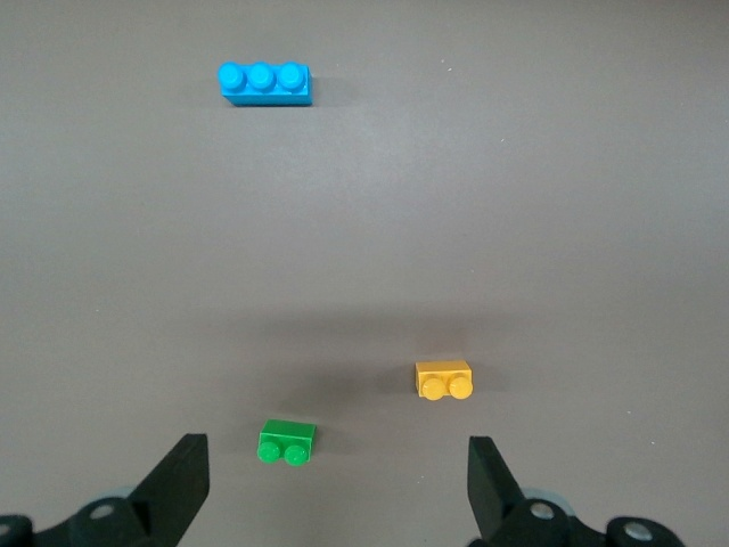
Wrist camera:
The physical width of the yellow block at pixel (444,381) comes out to 4.6 centimetres.
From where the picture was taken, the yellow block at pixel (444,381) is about 51.6 centimetres away.
